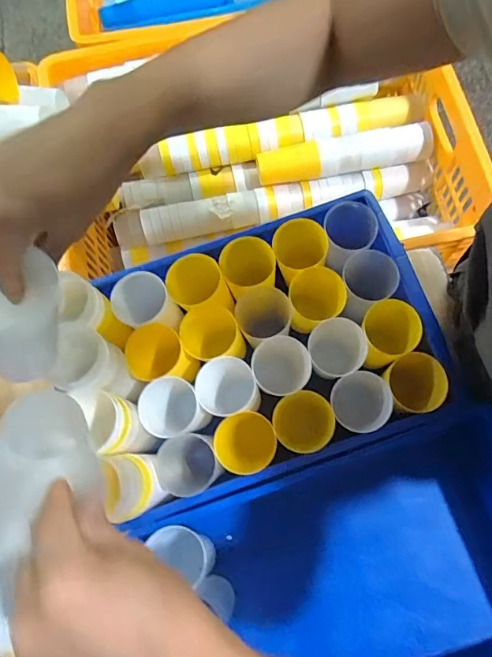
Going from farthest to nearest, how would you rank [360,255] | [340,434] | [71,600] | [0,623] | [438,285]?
[438,285] > [360,255] > [340,434] > [0,623] > [71,600]

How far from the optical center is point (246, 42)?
0.32 metres

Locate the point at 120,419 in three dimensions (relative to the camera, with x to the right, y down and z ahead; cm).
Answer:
(-12.4, 9.2, 45.0)

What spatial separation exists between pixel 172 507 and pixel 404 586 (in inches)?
11.38

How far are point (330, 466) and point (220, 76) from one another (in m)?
0.36

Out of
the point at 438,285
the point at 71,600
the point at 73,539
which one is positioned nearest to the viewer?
the point at 71,600

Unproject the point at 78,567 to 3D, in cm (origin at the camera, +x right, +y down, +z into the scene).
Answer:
(-7.7, 11.2, 20.9)

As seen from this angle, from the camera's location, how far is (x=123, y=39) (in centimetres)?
76.4

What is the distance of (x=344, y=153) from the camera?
0.76 meters

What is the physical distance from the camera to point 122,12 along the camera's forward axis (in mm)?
895

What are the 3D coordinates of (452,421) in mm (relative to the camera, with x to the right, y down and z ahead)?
(219, 99, 441)

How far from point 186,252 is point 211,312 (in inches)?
3.01

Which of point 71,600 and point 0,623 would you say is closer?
point 71,600

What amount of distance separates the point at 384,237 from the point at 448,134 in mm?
331

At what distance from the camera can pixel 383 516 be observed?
1.682ft

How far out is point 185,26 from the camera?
2.479ft

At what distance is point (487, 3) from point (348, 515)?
1.632 ft

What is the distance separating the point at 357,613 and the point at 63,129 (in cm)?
54.8

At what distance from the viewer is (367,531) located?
513mm

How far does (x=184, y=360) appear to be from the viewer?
515mm

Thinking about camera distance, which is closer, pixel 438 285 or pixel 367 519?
pixel 367 519

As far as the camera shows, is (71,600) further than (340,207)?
No

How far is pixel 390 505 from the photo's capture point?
0.51 metres
